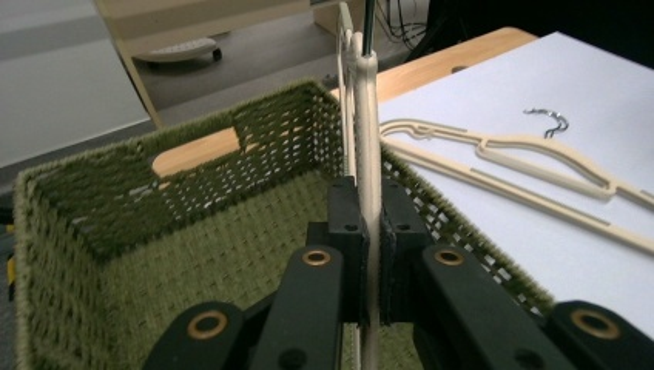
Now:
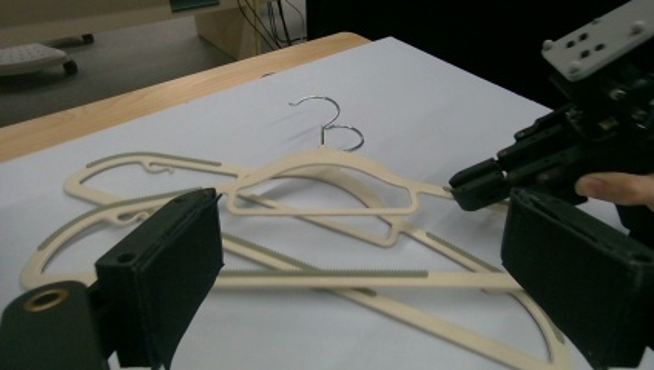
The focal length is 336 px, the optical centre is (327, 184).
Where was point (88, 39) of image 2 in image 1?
[226, 28]
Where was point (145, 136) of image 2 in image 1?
[399, 113]
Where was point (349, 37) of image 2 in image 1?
[514, 33]
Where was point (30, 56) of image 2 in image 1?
[192, 45]
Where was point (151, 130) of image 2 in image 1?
[401, 109]
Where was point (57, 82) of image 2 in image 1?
[207, 66]
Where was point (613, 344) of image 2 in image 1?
on the gripper
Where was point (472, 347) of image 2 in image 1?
out of view
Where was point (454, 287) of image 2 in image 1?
out of view
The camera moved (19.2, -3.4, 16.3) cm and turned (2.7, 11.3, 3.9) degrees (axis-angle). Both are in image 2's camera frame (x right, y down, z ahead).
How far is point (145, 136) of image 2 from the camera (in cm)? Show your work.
Match in image 1: (399, 113)
Lens distortion: small
With the camera's turn undone = (399, 113) rotated by (-2.7, -11.3, -3.9) degrees = (327, 128)
Disparity in x = 327 - 145 = 182 px
Pixels from centre = 327 - 327 = 0 px
Depth = (focal length * move right - pixels from centre * move ahead) / disparity = (336 * 19.2 - 0 * 16.3) / 182 = (6451.2 - 0) / 182 = 6451.2 / 182 = 35.4 cm
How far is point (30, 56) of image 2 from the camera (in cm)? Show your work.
Match in image 1: (192, 45)
Lens distortion: small
With the camera's turn undone = (192, 45) rotated by (-2.7, -11.3, -3.9) degrees = (101, 62)
Disparity in x = 101 - 30 = 71 px
Pixels from centre = 101 - 327 = -226 px
Depth = (focal length * move right - pixels from centre * move ahead) / disparity = (336 * 19.2 - (-226) * 16.3) / 71 = (6451.2 - (-3683.8)) / 71 = 10135 / 71 = 142.7 cm
